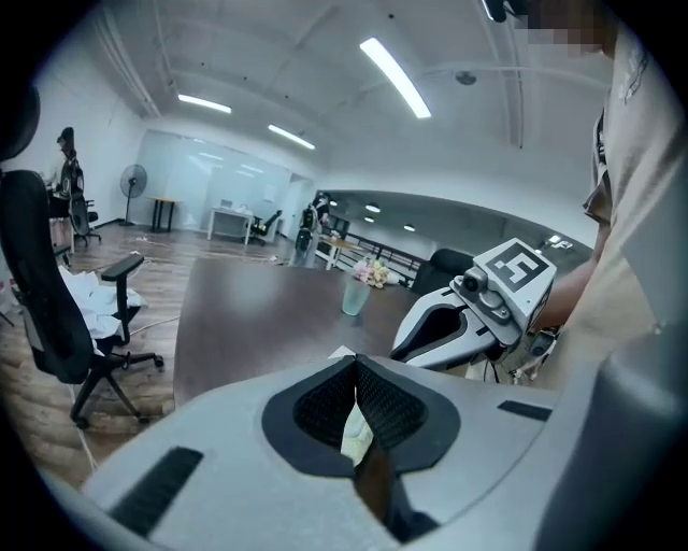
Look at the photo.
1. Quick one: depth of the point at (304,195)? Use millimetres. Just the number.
5312
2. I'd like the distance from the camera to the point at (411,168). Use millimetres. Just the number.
2825
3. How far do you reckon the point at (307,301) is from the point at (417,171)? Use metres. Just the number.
3.412
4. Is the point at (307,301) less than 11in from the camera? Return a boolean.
false
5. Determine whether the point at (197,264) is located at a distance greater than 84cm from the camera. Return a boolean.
false
